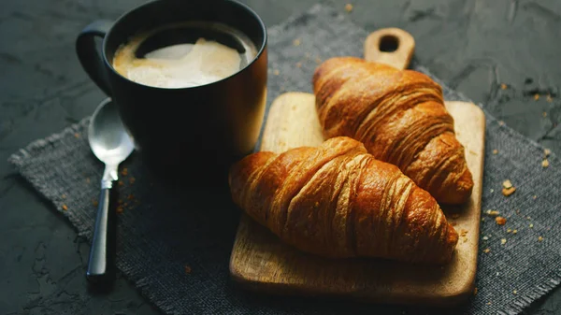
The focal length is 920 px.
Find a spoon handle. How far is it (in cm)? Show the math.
Location: (104, 237)
Opposite edges: (98, 281), (111, 182)
Apparent size = √((111 − 98)² + (281 − 182)²) = 100 px
Physical size ≈ 5.6 cm
Depth = focal length × physical size ÷ apparent size = 920 × 5.6 ÷ 100 = 51.5 cm
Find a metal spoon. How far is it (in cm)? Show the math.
Location: (110, 154)
Opposite edges: (99, 281), (110, 100)
Apparent size = √((110 − 99)² + (281 − 100)²) = 181 px
Physical size ≈ 11.3 cm
Depth = focal length × physical size ÷ apparent size = 920 × 11.3 ÷ 181 = 57.4 cm
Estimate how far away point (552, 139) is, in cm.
57.5
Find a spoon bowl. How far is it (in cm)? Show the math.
Location: (108, 135)
Opposite edges: (101, 103), (116, 163)
Apparent size = √((116 − 101)² + (163 − 103)²) = 62 px
Physical size ≈ 3.9 cm
Depth = focal length × physical size ÷ apparent size = 920 × 3.9 ÷ 62 = 57.9 cm
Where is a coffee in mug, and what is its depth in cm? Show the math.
Location: (183, 55)
Opposite edges: (112, 63), (254, 48)
Apparent size = √((254 − 112)² + (63 − 48)²) = 143 px
Physical size ≈ 8.2 cm
Depth = focal length × physical size ÷ apparent size = 920 × 8.2 ÷ 143 = 52.8 cm
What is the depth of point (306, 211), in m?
0.489
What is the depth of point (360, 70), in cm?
55.1
